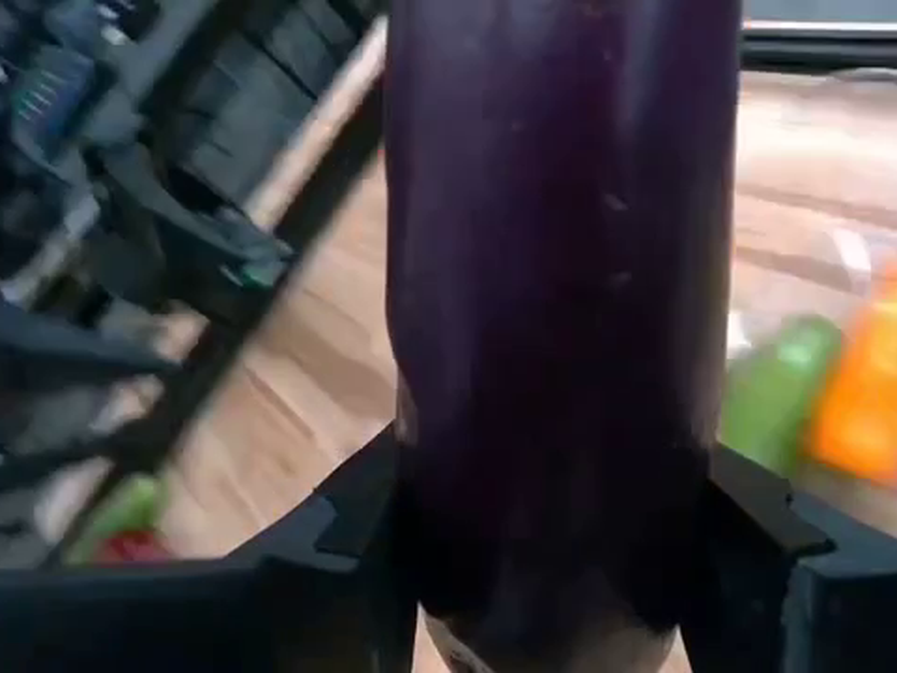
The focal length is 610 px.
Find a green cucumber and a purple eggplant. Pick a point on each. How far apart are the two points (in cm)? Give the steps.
Green cucumber: pixel (778, 374), depth ~ 29.7 cm
Purple eggplant: pixel (563, 96), depth ~ 5.6 cm
Difference across the image ~ 13.9 cm
Depth difference = 29.7 - 5.6 = 24.1 cm
Straight-line distance = sqrt(difference across the image**2 + depth difference**2) = sqrt(13.9**2 + 24.1**2) = 27.8 cm
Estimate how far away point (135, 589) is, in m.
0.035
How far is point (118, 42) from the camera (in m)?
0.896
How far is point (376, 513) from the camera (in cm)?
6.9
